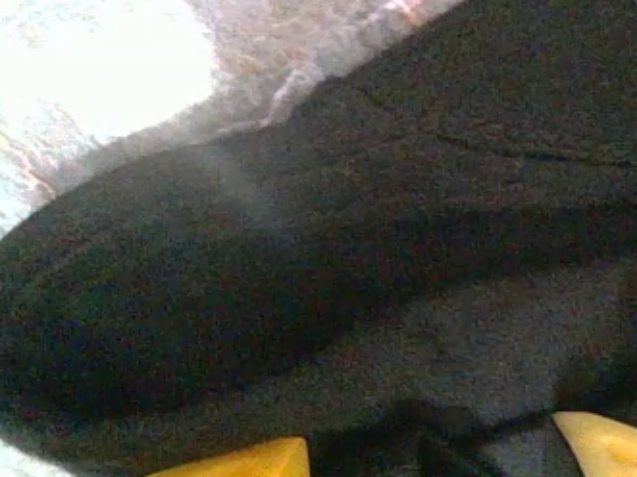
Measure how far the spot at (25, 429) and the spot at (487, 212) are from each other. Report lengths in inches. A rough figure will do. approximately 2 in
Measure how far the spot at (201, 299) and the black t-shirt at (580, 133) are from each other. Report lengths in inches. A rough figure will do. approximately 2 in
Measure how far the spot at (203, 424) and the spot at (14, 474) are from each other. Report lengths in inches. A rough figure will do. approximately 2 in
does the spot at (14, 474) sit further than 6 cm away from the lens yep
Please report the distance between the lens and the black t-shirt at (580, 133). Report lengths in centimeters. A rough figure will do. approximately 8 cm
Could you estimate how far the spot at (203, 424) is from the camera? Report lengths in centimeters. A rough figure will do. approximately 10 cm
